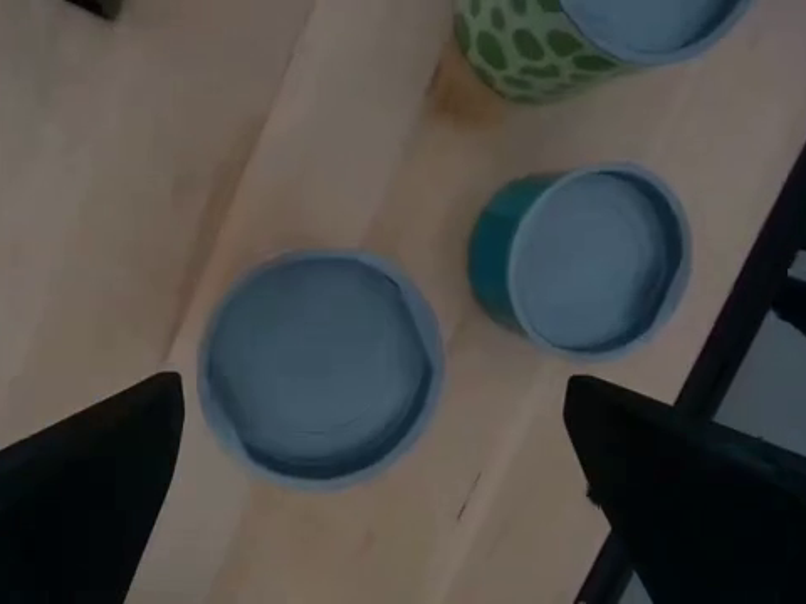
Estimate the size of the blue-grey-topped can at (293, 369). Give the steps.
Physical size ≈ 6.4 cm
Edge pixels: (200, 369), (440, 369)
Apparent size = 440 - 200 = 240 px
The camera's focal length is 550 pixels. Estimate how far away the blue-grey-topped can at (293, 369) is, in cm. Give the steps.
Depth = focal length * physical size / apparent size = 550 * 6.4 / 240 = 14.7 cm
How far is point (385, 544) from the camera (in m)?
0.221
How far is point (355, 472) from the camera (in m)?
0.152
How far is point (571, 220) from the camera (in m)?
0.179
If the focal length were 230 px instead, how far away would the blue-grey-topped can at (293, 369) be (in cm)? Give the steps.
Depth = focal length * physical size / apparent size = 230 * 6.4 / 240 = 6.1 cm
